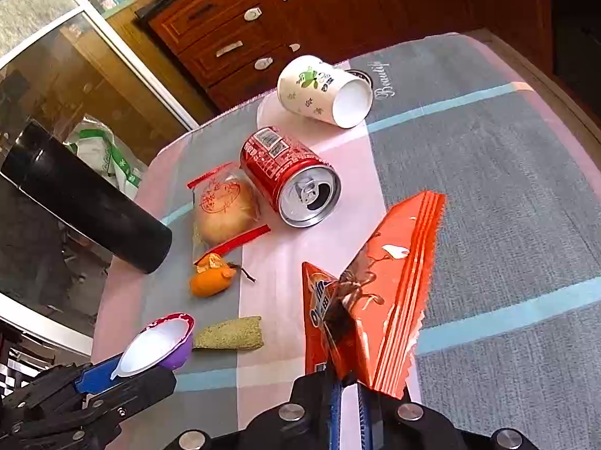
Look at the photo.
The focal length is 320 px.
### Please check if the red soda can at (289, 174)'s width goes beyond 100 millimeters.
Nope

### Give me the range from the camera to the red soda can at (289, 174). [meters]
0.219 meters

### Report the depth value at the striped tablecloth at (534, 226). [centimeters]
18.7 centimeters

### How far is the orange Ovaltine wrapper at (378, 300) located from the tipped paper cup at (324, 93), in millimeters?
247 millimeters

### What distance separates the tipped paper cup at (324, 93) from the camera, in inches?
10.5 inches

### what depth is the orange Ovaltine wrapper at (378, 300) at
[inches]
3.8 inches

